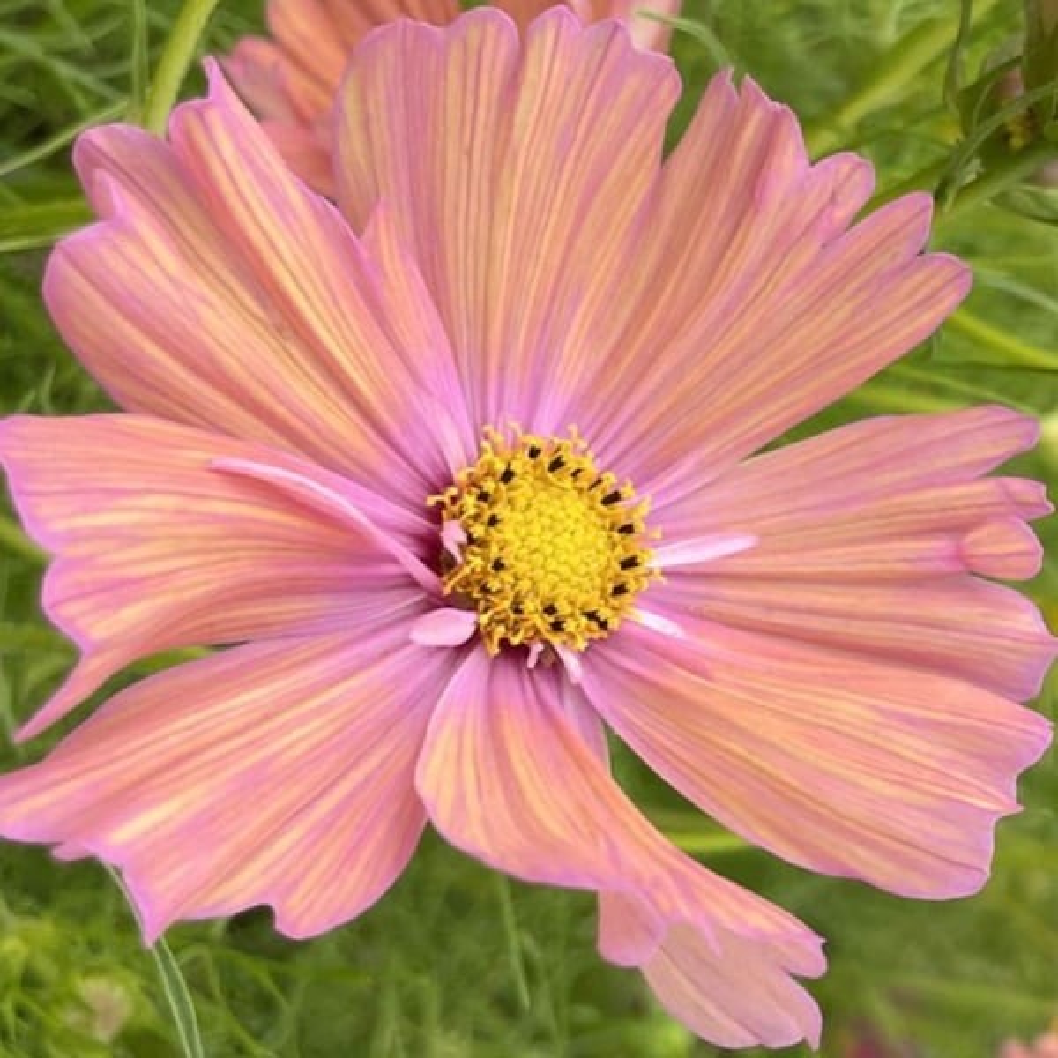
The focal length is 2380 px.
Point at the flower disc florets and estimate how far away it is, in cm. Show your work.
Position in the image: (543, 542)
Opposite edges: (482, 443), (603, 635)
Span in pixels = sqrt((603 - 482)^2 + (635 - 443)^2) = 227 px
Actual span ≈ 1.5 cm
Depth = focal length * actual span / span in pixels = 2380 * 1.5 / 227 = 15.7 cm
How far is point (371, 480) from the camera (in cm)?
15.5
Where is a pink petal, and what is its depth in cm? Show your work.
Position in the image: (824, 752)
Opposite edges: (588, 674), (1011, 812)
Span in pixels = sqrt((1011 - 588)^2 + (812 - 674)^2) = 445 px
Actual span ≈ 2.9 cm
Depth = focal length * actual span / span in pixels = 2380 * 2.9 / 445 = 15.5 cm
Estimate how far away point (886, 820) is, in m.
0.15
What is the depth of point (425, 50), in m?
0.15
